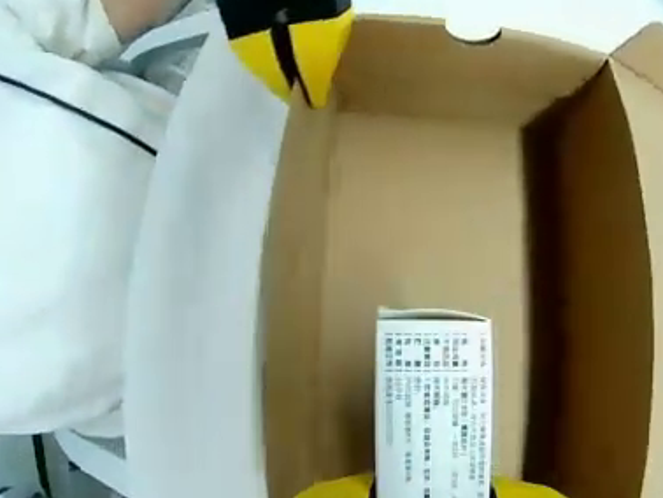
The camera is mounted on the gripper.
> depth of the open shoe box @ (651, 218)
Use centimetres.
Its depth is about 11.5 centimetres.
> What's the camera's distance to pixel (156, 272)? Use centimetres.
Approximately 23.4 centimetres.
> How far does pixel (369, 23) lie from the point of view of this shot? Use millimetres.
It's roughly 155 millimetres from the lens.
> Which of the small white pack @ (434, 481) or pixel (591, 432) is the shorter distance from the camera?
The closer one is the small white pack @ (434, 481).
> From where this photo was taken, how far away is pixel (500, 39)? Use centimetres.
14.9 centimetres.
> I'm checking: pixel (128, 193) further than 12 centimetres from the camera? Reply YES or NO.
YES
